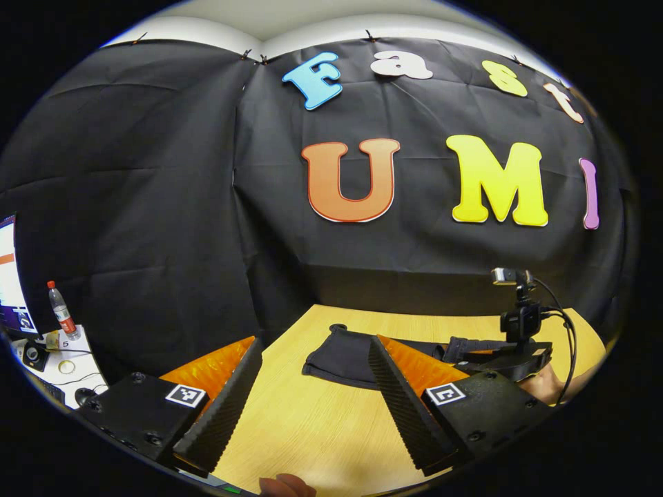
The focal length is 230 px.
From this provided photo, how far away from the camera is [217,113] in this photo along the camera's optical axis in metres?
0.589

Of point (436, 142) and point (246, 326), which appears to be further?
point (246, 326)

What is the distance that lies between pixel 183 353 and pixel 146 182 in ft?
2.313

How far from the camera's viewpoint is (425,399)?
0.211 ft

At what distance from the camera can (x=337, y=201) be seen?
0.583m

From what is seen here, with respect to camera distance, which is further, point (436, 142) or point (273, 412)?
point (436, 142)

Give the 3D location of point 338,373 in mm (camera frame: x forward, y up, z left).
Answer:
(392, -293, -19)

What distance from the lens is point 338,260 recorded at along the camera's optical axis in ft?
2.062

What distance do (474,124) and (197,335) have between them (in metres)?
1.182

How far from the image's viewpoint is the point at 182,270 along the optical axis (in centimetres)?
61.3

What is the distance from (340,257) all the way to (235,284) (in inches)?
16.03

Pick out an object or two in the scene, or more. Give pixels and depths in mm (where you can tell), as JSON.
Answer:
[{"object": "lit monitor", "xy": [3, 273]}, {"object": "bottle", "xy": [60, 310]}, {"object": "jeans", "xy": [338, 355], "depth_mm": 453}, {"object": "side desk", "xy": [58, 362]}]

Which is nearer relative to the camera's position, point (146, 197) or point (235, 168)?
point (146, 197)

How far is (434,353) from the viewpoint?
0.437 m

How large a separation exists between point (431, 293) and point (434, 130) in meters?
0.512

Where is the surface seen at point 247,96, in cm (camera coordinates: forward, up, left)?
(58.9, 63.9, 29.8)

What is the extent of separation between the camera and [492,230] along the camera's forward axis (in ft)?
1.537

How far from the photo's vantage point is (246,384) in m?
0.096
